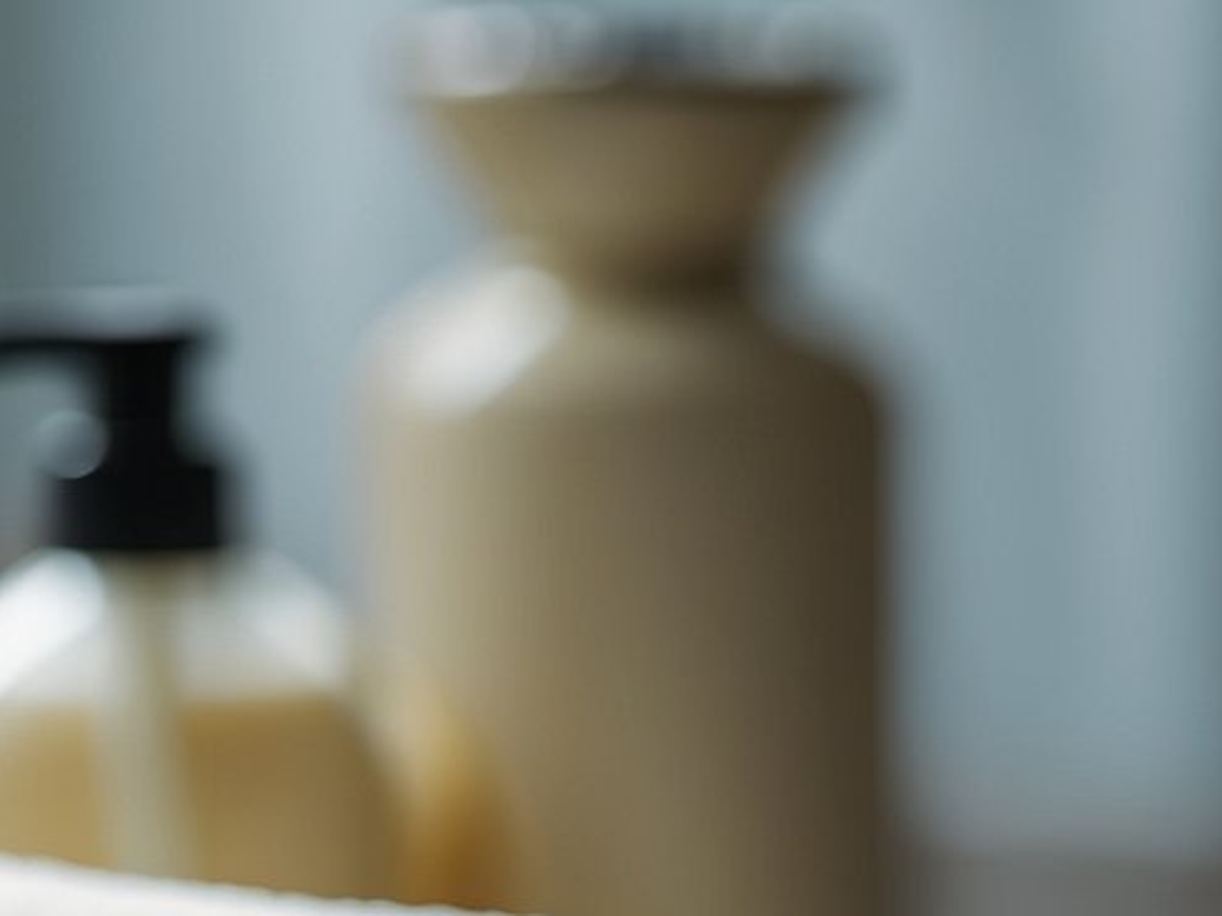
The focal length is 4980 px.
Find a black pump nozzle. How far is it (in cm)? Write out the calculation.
Pixel: (120, 421)
Endpoints: (6, 309), (222, 543)
Apparent size = √((222 − 6)² + (543 − 309)²) = 318 px
True size ≈ 5.5 cm
Distance from the camera = focal length × true size ÷ apparent size = 4980 × 5.5 ÷ 318 = 86.1 cm
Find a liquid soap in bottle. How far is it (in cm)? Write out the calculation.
Pixel: (135, 648)
Endpoints: (26, 309), (212, 877)
Apparent size = √((212 − 26)² + (877 − 309)²) = 598 px
True size ≈ 10.3 cm
Distance from the camera = focal length × true size ÷ apparent size = 4980 × 10.3 ÷ 598 = 85.8 cm
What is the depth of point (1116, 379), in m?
1.269
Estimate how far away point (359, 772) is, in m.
0.865
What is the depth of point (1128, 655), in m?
1.290
